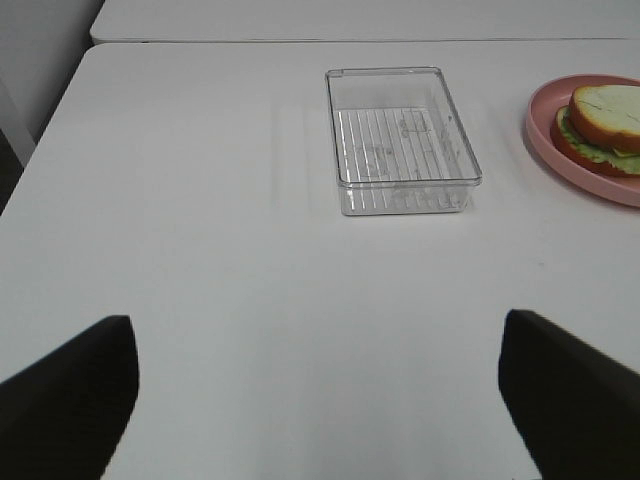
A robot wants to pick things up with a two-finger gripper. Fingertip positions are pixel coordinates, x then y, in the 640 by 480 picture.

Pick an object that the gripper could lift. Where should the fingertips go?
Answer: [[425, 135], [469, 130]]

